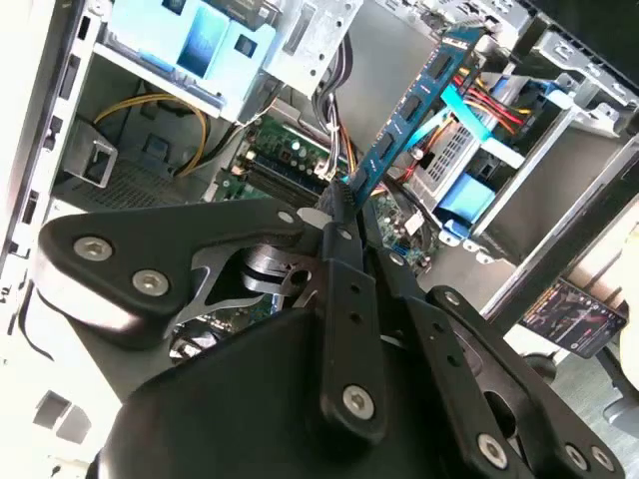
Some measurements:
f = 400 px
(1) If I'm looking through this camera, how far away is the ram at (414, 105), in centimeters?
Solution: ~15.5 cm
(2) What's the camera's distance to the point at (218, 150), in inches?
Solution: ~15.6 in
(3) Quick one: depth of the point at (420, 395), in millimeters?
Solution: ~82 mm
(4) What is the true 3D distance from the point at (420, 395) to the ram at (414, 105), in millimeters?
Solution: ~113 mm
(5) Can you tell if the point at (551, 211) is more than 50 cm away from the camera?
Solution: no
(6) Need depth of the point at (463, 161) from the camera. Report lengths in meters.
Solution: ~0.278 m
